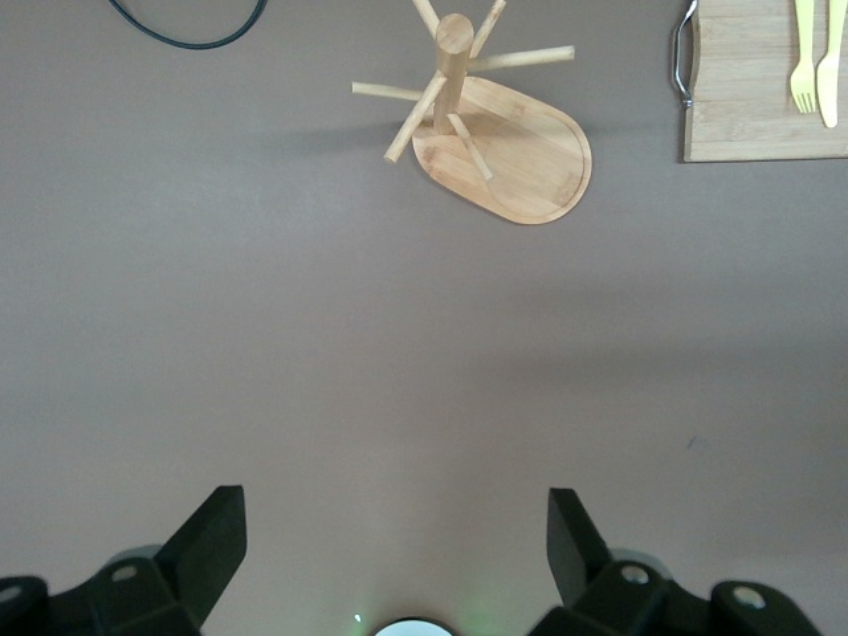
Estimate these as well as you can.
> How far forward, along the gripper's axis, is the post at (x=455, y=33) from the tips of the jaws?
About 7.1 in
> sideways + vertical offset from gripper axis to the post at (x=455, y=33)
Right: 1.1 in, up: 9.1 in
